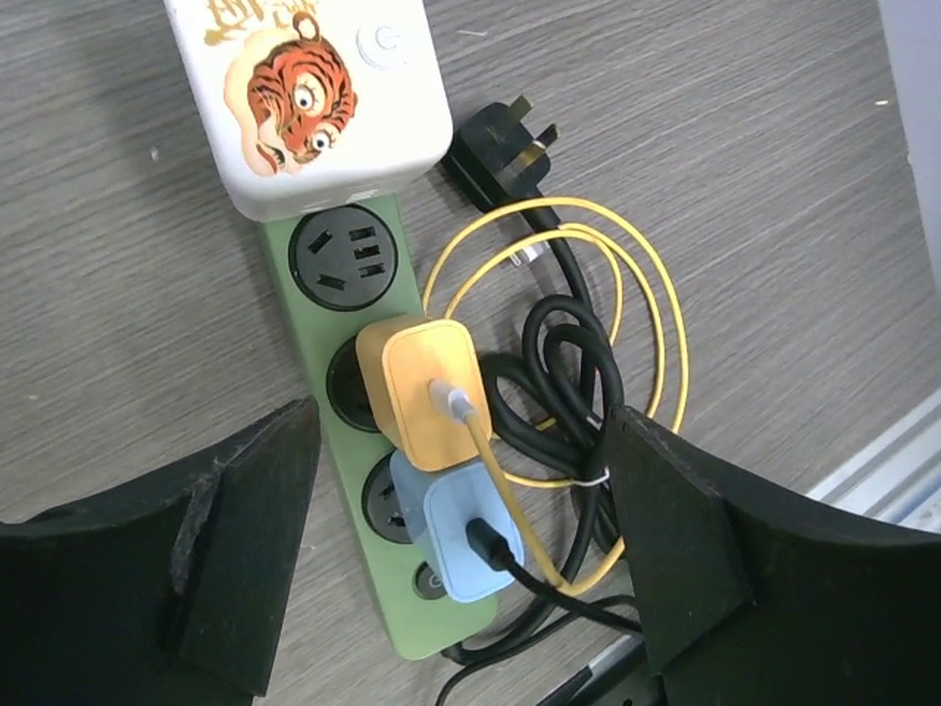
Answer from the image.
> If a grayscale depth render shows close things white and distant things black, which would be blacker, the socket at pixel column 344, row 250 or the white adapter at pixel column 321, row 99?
the socket
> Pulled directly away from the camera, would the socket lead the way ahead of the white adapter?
yes
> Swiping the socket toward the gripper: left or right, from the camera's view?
right
